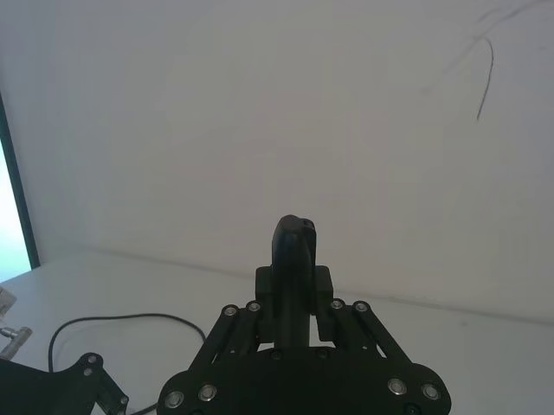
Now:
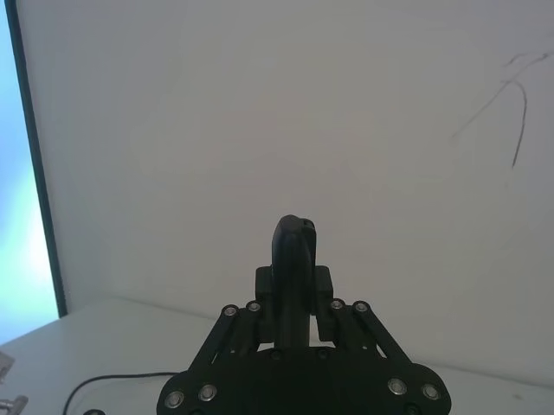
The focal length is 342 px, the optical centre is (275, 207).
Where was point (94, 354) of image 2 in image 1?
[76, 300]
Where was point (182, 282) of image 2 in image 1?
[160, 233]
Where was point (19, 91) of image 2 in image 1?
out of view
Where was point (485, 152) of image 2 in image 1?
[453, 106]
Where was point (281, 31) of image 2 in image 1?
out of view
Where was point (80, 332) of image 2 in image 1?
[59, 281]
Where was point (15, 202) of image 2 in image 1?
out of view
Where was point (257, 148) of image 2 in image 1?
[235, 98]
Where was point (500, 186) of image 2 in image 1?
[465, 139]
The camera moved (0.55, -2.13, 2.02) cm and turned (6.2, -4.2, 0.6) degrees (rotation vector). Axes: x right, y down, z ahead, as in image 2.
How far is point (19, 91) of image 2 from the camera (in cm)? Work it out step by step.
In image 1: out of view, so can't triangulate
Depth by eye ≈ 79.0 cm
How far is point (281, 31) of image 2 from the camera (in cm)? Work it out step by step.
In image 1: out of view, so can't triangulate
Depth by eye ≈ 54.0 cm
